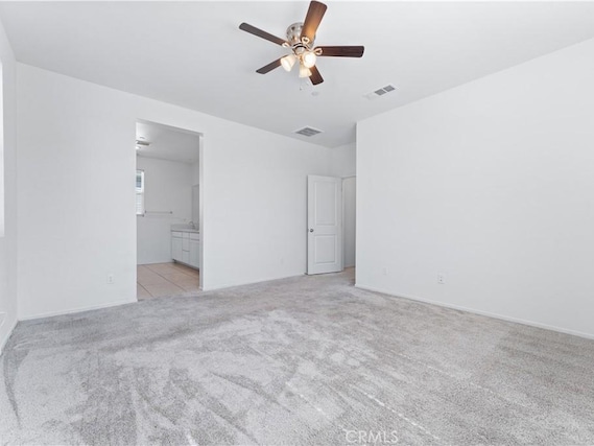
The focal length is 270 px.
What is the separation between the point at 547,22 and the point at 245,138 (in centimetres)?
411

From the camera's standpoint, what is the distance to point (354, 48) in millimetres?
2230

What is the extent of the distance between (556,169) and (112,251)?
17.2 ft

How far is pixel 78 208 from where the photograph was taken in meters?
3.45

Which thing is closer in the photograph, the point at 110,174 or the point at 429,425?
the point at 429,425

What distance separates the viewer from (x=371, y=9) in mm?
2188

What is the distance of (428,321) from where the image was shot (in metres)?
3.03

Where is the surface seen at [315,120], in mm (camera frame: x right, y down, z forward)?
(329, -1730, 4635)

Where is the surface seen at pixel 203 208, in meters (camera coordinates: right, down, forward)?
(-1.51, -0.24, 4.51)

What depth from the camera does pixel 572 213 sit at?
8.52 ft

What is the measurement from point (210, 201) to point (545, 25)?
4445 mm

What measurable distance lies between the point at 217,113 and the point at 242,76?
4.35ft

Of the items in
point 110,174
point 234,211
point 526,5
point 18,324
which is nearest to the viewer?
point 526,5

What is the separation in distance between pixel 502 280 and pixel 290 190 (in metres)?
3.83

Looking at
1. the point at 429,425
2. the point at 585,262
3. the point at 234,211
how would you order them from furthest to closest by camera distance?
the point at 234,211 > the point at 585,262 > the point at 429,425

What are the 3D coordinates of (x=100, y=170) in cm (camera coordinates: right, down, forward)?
(-248, -66, 359)

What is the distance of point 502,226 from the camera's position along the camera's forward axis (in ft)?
10.0

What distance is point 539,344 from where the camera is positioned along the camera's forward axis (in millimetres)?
2409

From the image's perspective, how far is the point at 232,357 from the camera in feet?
7.36

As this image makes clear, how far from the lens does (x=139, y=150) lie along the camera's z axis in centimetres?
669

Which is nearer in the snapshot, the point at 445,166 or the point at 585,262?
the point at 585,262

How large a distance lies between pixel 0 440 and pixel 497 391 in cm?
280

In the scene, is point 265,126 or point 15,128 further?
point 265,126
